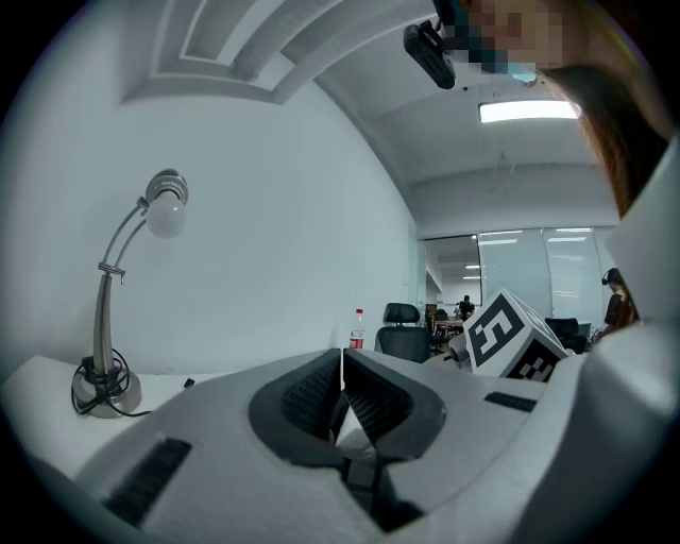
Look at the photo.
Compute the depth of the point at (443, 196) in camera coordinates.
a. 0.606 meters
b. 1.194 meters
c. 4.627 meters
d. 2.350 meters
d.
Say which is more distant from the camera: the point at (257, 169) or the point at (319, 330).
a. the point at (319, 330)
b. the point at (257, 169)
a.
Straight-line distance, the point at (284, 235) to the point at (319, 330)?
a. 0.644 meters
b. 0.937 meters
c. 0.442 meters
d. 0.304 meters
c.
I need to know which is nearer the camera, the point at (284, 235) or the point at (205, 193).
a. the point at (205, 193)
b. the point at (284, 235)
a.
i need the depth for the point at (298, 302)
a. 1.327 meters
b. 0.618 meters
b.
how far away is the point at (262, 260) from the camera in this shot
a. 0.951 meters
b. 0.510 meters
b.
